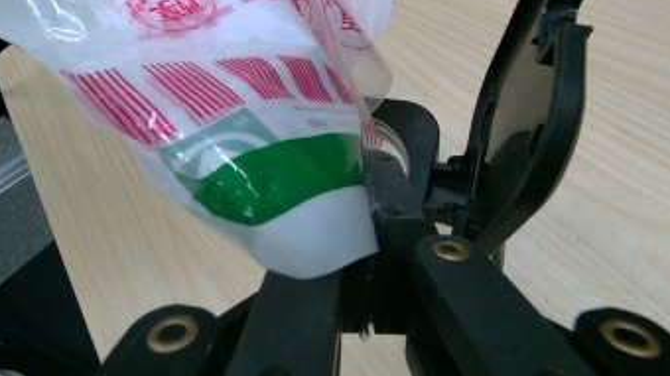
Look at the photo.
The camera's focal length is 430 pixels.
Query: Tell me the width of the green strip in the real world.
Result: 1.0 centimetres
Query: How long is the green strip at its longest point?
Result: 3.0 centimetres
